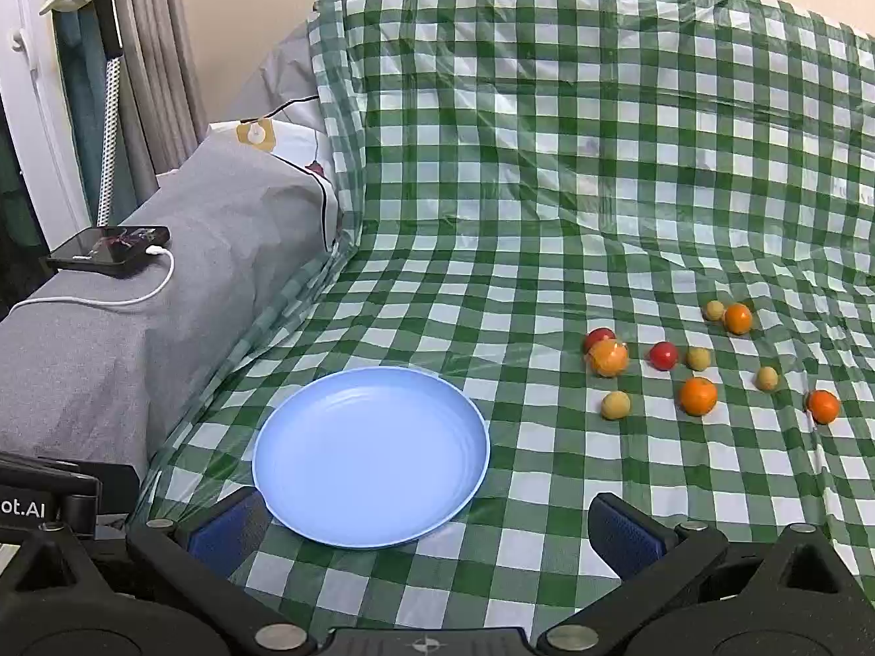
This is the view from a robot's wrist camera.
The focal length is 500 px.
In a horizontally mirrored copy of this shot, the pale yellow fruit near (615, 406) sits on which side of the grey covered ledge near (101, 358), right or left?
Left
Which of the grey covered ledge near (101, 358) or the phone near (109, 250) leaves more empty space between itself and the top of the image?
The grey covered ledge
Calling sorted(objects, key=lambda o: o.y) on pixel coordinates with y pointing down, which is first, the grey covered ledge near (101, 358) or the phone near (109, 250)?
The phone
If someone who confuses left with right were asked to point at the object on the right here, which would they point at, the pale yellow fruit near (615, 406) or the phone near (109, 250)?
The phone
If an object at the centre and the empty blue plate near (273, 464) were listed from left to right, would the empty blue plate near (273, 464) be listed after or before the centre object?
Before
